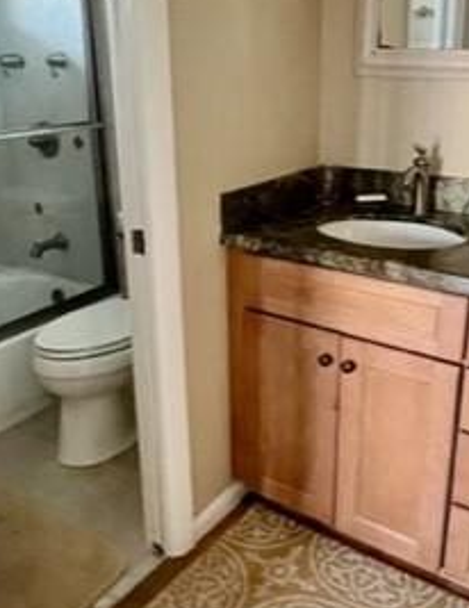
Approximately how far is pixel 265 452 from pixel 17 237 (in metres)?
1.75

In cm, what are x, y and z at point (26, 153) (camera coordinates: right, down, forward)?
(-96, -73, 282)

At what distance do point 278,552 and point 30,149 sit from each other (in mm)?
2037

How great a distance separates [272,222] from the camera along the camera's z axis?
5.71 feet

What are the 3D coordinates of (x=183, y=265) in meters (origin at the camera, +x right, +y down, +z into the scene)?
(-0.12, -0.11, 1.52)

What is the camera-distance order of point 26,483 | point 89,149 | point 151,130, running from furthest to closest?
point 89,149
point 26,483
point 151,130

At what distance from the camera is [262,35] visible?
5.11 feet

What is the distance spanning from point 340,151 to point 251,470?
104 centimetres

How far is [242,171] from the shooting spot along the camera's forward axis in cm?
164

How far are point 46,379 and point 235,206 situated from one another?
898 mm

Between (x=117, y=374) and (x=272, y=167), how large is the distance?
2.86ft

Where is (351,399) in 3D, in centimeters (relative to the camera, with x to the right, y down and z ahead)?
(31, 23, 159)

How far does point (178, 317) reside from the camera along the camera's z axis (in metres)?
1.55

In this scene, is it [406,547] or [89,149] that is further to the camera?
[89,149]

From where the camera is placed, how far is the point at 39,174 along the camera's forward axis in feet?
9.40

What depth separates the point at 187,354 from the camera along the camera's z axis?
1.64m

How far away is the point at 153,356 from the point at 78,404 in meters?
0.71

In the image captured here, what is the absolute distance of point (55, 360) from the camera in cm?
203

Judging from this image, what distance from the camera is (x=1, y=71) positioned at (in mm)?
2759

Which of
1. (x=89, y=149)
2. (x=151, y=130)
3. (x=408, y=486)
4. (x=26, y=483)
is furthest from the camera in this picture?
(x=89, y=149)

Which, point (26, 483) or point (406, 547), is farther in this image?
point (26, 483)

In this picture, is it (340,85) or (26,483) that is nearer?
(340,85)

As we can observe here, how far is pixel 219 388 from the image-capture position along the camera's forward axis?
181cm
